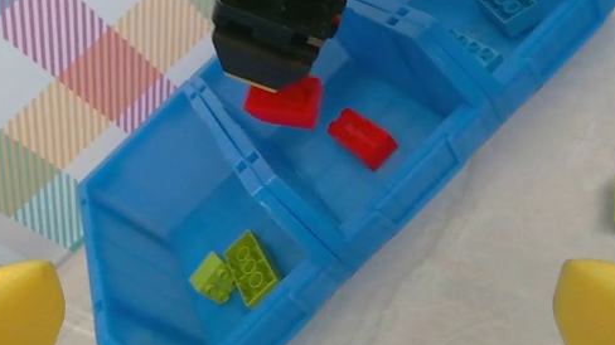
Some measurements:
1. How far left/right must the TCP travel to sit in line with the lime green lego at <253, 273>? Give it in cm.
Probably 4.1 cm left.
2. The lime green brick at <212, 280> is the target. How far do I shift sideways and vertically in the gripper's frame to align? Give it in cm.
Shift 7.7 cm left and 24.6 cm down.
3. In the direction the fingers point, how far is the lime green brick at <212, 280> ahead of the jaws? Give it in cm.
The lime green brick at <212, 280>: 23.9 cm.
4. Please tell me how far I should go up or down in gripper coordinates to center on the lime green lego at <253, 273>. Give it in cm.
Shift 23.0 cm down.
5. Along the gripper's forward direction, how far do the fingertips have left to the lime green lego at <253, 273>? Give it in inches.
Close to 9.0 in.
